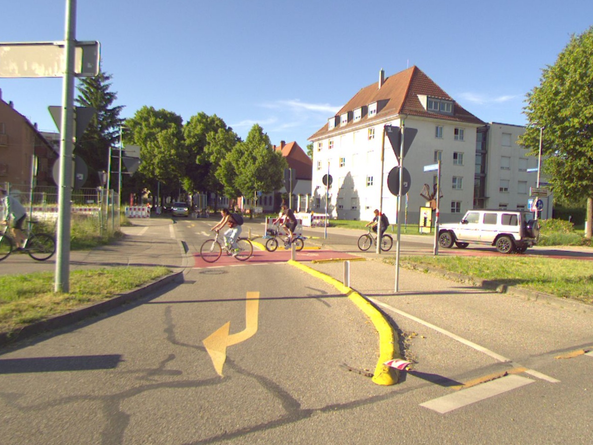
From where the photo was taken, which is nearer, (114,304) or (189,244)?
(114,304)

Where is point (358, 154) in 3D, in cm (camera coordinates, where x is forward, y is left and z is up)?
(6163, -784, 820)

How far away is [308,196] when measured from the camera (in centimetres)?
7616

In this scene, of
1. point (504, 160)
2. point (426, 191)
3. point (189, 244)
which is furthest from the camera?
point (504, 160)

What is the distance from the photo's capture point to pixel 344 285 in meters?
9.90

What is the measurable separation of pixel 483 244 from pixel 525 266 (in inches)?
550

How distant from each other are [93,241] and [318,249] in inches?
323

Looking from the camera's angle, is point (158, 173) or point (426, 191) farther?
point (158, 173)

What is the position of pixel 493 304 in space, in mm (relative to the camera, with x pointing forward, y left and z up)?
(8363, -3389, -1350)

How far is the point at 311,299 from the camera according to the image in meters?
8.62

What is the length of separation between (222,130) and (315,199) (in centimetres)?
1843

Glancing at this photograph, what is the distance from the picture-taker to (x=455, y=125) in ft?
181

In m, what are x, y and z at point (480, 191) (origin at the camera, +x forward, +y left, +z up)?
(57.78, -21.87, 3.49)

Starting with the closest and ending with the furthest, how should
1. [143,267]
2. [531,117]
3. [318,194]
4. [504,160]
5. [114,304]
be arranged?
[114,304] < [143,267] < [531,117] < [504,160] < [318,194]

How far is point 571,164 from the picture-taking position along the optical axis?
28.1 metres

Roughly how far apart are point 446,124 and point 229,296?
5075cm

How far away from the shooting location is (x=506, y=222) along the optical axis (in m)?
21.9

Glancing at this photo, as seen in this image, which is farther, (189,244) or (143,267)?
(189,244)

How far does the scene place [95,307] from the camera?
287 inches

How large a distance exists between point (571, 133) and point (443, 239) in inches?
401

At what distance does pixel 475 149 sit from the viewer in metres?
56.4

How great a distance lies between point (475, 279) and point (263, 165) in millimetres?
48237

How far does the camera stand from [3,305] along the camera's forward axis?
688 cm
